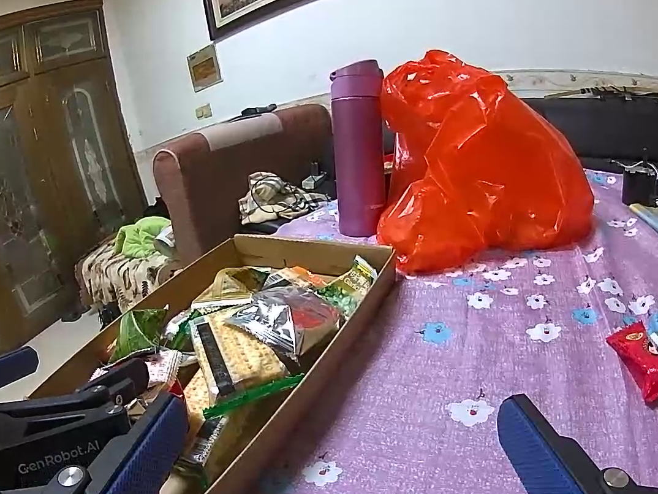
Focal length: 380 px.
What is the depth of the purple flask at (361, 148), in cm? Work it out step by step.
Real size ≈ 6.1 cm
Opposite edges: (334, 149), (383, 148)
Size in pixels = √((383 − 334)² + (149 − 148)²) = 49 px
Distance from the camera = focal length × real size ÷ size in pixels = 380 × 6.1 ÷ 49 = 47.3 cm
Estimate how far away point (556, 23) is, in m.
1.125
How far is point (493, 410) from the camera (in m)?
0.206
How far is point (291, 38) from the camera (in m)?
1.765
